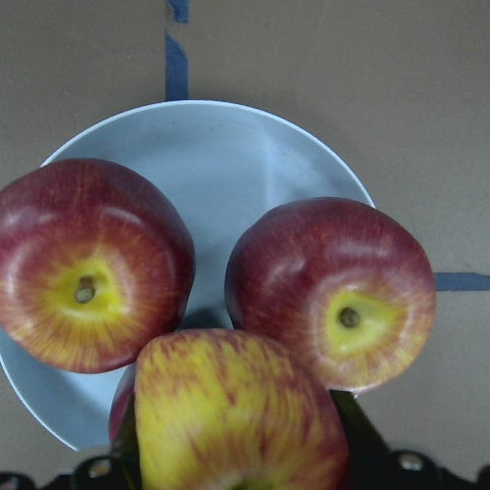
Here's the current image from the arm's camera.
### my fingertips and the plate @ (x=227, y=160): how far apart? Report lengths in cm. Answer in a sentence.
The gap is 10.8 cm.

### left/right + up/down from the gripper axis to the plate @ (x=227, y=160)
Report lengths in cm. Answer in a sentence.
To center the plate @ (x=227, y=160) on the tool axis, the gripper moves 0.3 cm to the left and 9.0 cm up.

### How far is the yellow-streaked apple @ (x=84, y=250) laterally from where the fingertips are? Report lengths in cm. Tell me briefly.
Roughly 5.1 cm to the left for the yellow-streaked apple @ (x=84, y=250).

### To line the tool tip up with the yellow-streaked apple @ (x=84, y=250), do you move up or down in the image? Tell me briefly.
Up from the camera's view.

